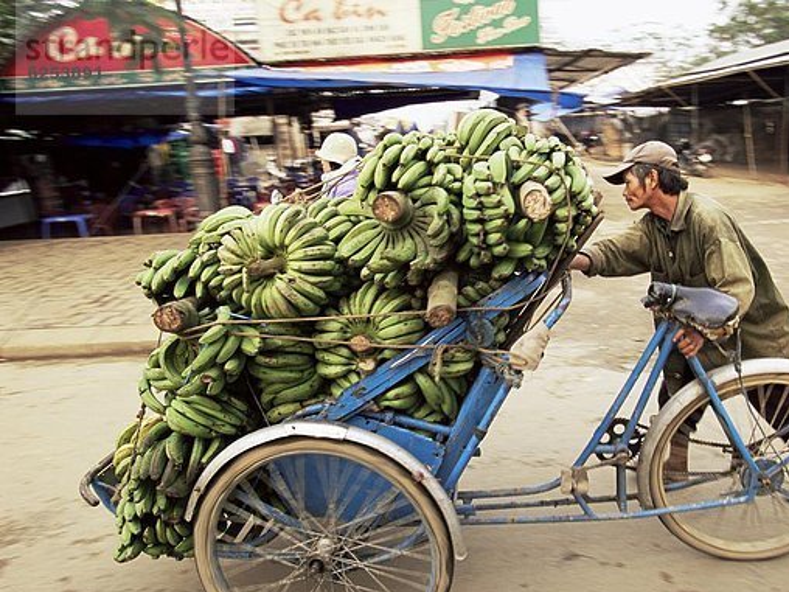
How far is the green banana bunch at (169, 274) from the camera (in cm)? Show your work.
Edges: (136, 284), (196, 251)
True size ≈ 21.6 cm
Apparent size = √((196 - 136)² + (284 - 251)²) = 68 px
Focal length ≈ 680 px
Distance = focal length · true size / apparent size = 680 · 21.6 / 68 = 216.0 cm
